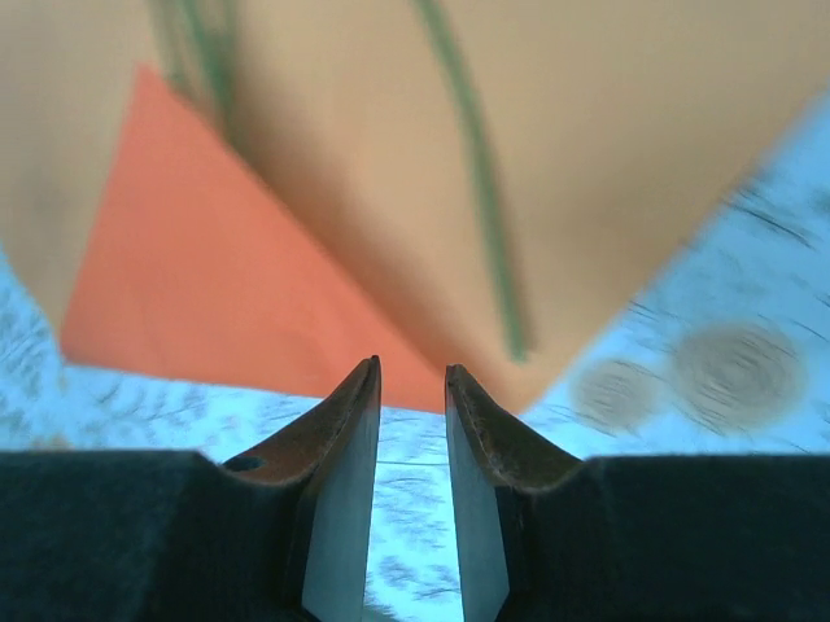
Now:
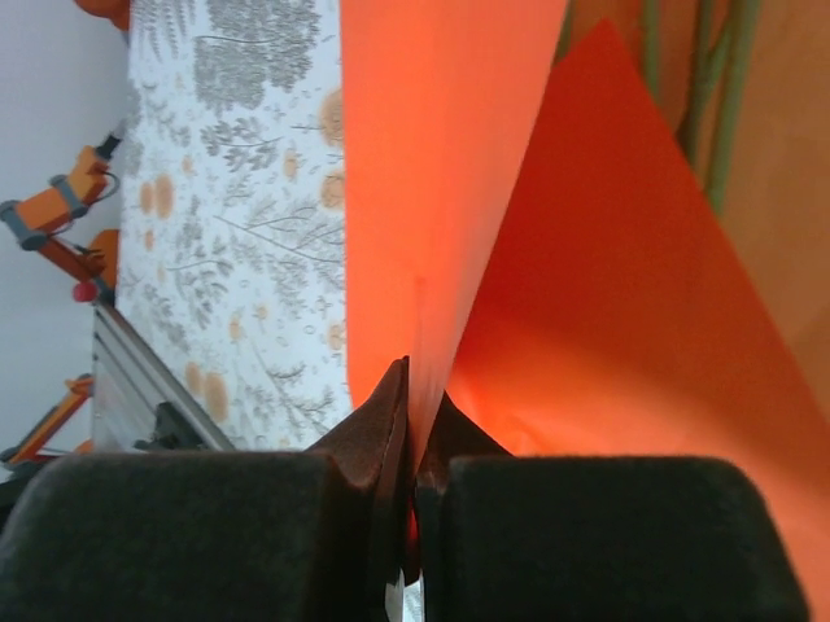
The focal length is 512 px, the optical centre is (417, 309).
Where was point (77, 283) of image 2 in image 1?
out of view
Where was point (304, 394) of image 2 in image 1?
[125, 401]
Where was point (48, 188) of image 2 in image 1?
out of view
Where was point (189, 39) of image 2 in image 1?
out of view
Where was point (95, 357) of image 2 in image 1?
out of view
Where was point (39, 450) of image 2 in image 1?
out of view
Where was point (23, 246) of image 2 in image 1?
out of view
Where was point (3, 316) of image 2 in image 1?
out of view
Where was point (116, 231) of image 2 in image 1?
out of view
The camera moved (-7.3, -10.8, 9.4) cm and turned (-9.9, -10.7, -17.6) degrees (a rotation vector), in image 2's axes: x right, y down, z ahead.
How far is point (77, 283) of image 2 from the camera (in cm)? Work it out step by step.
In image 1: out of view, so can't triangulate
Depth by eye: about 57.6 cm
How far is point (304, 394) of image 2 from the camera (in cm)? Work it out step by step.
In image 1: (125, 401)
Lens distortion: small
Corrected for the turn = (125, 401) rotated by (9.9, 10.7, 17.6) degrees = (240, 238)
Parallax in y = 238 - 394 = -156 px
Pixels from centre = 238 - 309 = -71 px
Depth = (focal length * move down - pixels from centre * move ahead) / parallax = (512 * (-10.8) - (-71) * 9.4) / (-156) = (-5529.6 - (-667.4)) / (-156) = -4862.2 / (-156) = 31.2 cm
